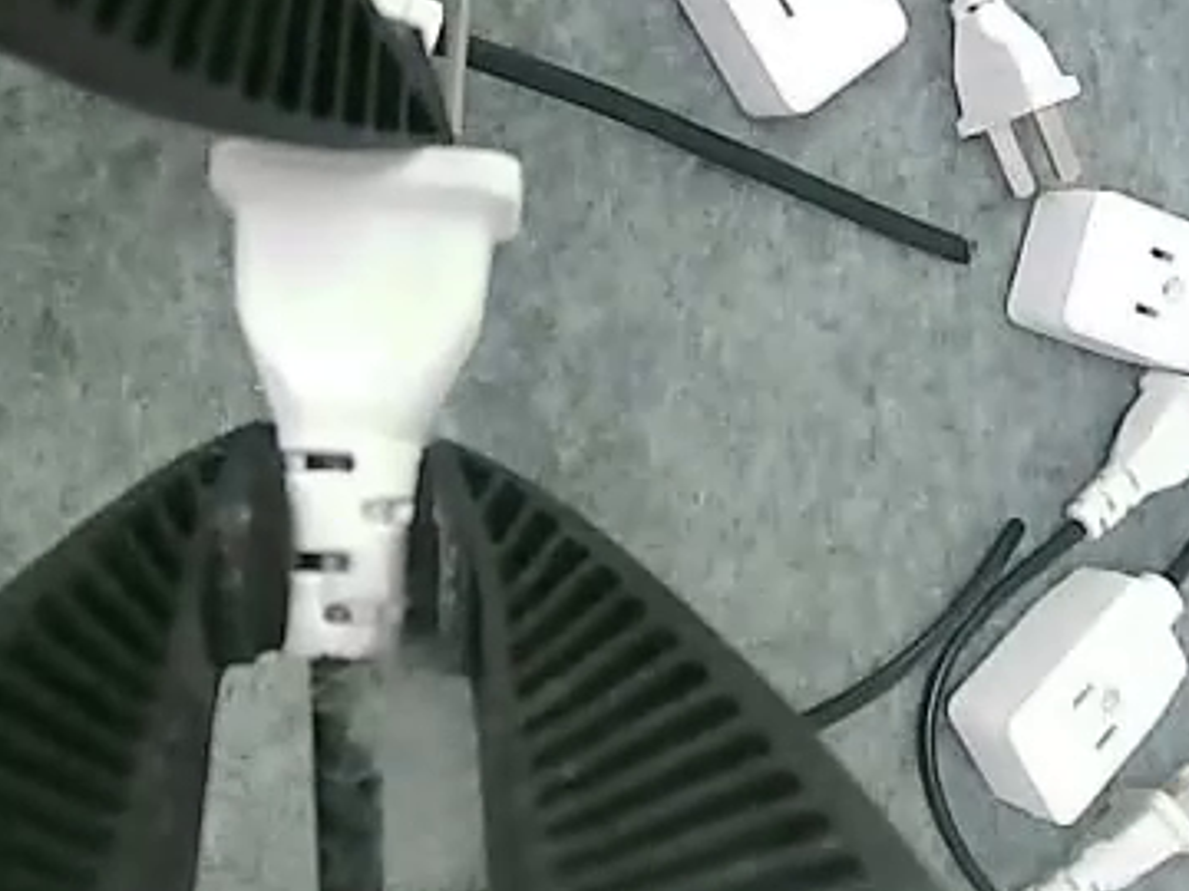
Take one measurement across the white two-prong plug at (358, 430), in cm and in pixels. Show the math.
Actual size: about 4.6 cm
Endpoints: (351, 659), (367, 158)
Size in the image = sqrt((367 - 351)^2 + (659 - 158)^2) = 501 px
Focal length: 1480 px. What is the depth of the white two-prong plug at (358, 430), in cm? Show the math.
Distance from the camera = focal length * actual size / size in the image = 1480 * 4.6 / 501 = 13.6 cm
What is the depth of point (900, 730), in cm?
30.9
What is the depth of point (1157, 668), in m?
0.320
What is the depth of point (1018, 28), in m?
0.311
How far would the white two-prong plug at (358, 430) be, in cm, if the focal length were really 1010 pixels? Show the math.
Distance from the camera = focal length * actual size / size in the image = 1010 * 4.6 / 501 = 9.3 cm
